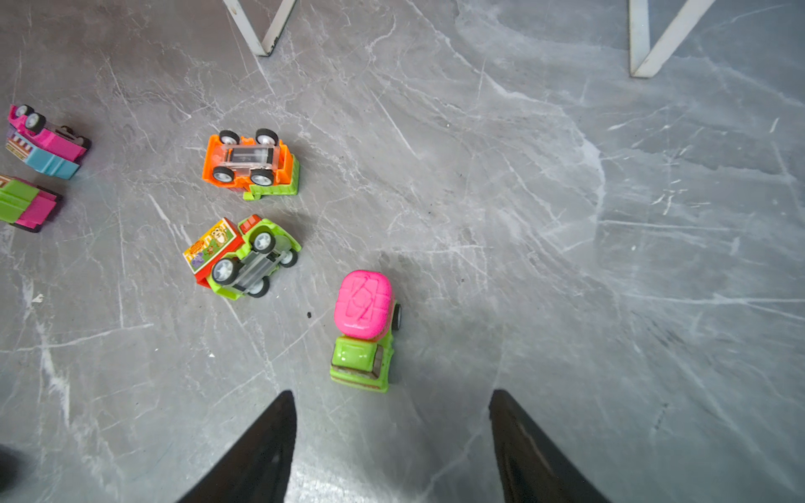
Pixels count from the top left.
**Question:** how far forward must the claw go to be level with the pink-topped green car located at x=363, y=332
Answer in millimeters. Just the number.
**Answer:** 34

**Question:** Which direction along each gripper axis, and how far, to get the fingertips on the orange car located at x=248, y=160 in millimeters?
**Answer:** 84 to the left, 53 up and 111 forward

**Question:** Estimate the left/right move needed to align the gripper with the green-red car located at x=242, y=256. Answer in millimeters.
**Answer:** 77 to the left

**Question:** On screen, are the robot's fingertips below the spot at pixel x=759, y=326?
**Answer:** yes

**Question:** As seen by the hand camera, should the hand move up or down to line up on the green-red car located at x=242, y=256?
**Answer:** up

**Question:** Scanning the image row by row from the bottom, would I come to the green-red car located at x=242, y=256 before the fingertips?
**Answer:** no

